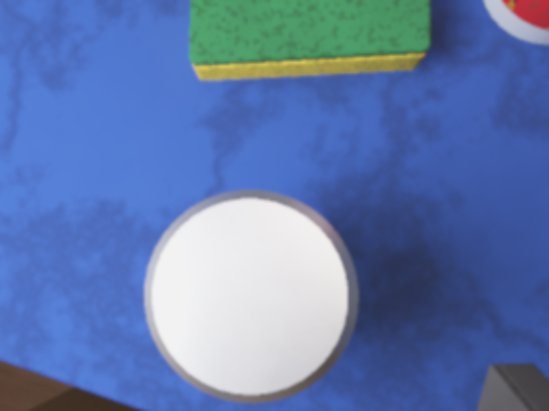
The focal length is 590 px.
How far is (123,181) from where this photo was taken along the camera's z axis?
0.32m

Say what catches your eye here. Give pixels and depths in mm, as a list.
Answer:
- can (250, 296): 198 mm

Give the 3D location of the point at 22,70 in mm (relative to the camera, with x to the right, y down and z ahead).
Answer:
(-144, -77, 325)

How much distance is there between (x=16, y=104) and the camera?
0.32m

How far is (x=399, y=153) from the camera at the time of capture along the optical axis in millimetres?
314

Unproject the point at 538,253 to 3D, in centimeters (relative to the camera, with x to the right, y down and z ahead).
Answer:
(12.5, 2.4, 30.6)

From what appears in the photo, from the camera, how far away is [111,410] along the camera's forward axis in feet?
3.36

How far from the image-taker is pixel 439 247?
308 mm

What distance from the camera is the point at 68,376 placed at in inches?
11.99

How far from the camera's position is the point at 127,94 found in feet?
1.06

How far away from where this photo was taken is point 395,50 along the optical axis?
29.0 centimetres
